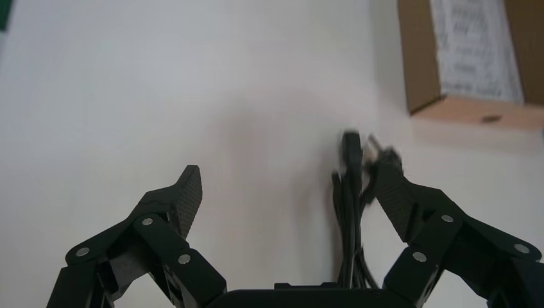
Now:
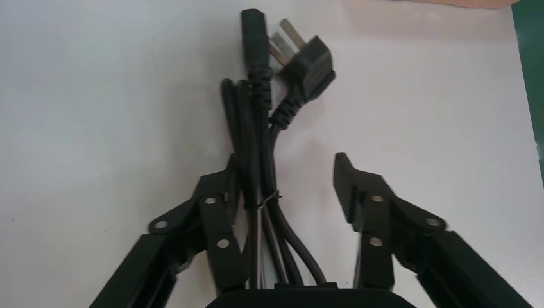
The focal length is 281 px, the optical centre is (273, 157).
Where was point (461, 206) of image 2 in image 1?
hidden
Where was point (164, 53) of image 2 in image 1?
[297, 152]
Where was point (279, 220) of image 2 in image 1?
[362, 267]
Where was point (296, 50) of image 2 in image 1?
[377, 153]
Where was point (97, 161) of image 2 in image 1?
[256, 213]
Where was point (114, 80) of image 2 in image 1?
[269, 166]
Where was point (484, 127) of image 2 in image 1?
[513, 220]
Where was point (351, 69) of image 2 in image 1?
[410, 170]
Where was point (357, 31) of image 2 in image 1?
[415, 144]
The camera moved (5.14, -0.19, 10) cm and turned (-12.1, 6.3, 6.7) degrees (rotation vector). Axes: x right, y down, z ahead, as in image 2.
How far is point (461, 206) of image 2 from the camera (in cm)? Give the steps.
Match in image 1: hidden, so can't triangulate
Depth by eye ≈ 21.9 cm
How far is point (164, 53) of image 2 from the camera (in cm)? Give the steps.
Match in image 1: (297, 152)
Lens distortion: small
Corrected for the turn = (297, 152) rotated by (12.1, -6.3, -6.7) degrees = (262, 91)
Shift in x = 262 - 164 = 98 px
Pixels from centre = 262 - 273 = -11 px
Depth = (focal length · move right - pixels from centre · move ahead) / shift = (281 · 5.14 - (-11) · 10) / 98 = (1444.34 - (-110)) / 98 = 1554.34 / 98 = 15.9 cm
